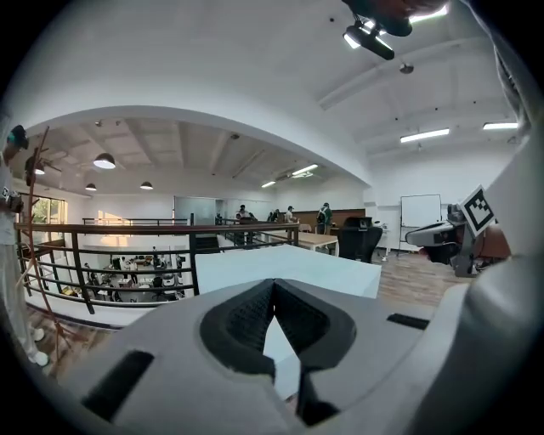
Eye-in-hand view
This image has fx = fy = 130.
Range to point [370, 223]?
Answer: roughly 123.9 cm
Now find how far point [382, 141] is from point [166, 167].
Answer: roughly 833.2 cm
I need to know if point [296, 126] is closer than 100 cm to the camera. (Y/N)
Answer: N
